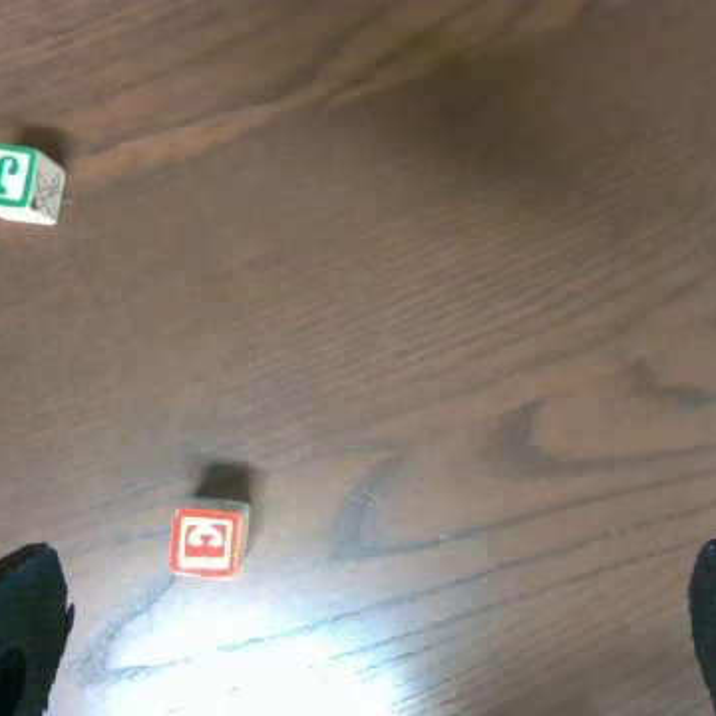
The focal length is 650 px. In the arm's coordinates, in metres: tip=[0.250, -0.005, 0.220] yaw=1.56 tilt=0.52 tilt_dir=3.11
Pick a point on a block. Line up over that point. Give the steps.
Block: pixel (14, 187)
Where the gripper would land: (365, 465)
Offset right in the image ~ -0.165 m
Offset up in the image ~ 0.130 m
Image right, in the arm's axes = (cos(yaw), sin(yaw)) = (cos(1.56), sin(1.56)) = (0.011, 1.000)
Image up, in the arm's axes = (-sin(yaw), cos(yaw)) = (-1.000, 0.011)
Move = offset right * image right + offset up * image up = -0.165 * (0.011, 1.000) + 0.130 * (-1.000, 0.011) = (-0.132, -0.164) m
Goal = tip + move = (0.250, -0.005) + (-0.132, -0.164) = (0.118, -0.169) m
Length of the move = sqrt((-0.132)**2 + (-0.164)**2) = 0.211 m
Lined up before the move (within 0.02 m)? 0.211 >= 0.02, so no
